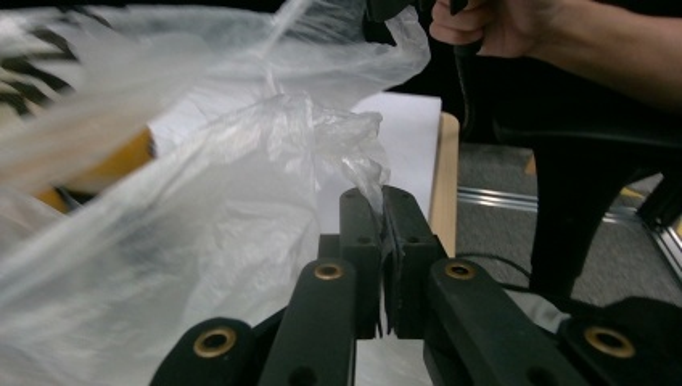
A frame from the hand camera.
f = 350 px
If I'm looking through this camera, how far away is the spot at (451, 224)?
a) 16.2 cm
b) 32.7 cm
b
which of the spot at (449, 251) and the spot at (586, 235) does the camera see from farther away
a) the spot at (586, 235)
b) the spot at (449, 251)
a
How long would a straight line from the spot at (558, 209) to the spot at (449, 251) be?
a) 21.2 cm
b) 12.4 cm
a
How much larger is the depth of the spot at (612, 242) than that of the spot at (423, 147)?
a) 248.2 cm
b) 114.2 cm
c) 77.5 cm
d) 168.3 cm
c
